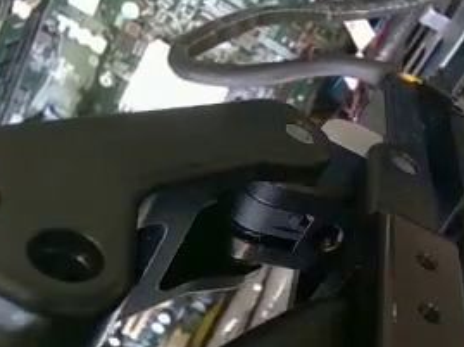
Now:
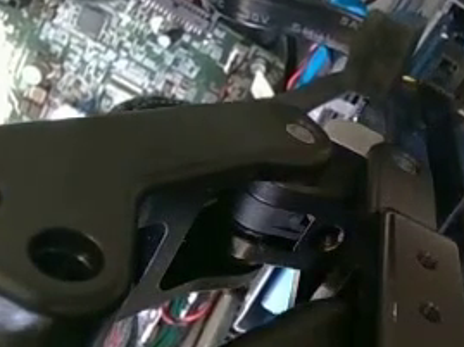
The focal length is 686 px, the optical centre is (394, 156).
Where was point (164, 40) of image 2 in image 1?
out of view
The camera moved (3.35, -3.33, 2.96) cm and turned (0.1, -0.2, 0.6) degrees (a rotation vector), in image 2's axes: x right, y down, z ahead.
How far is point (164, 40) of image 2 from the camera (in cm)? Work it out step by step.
Match in image 1: out of view, so can't triangulate
Estimated depth ≈ 30.0 cm
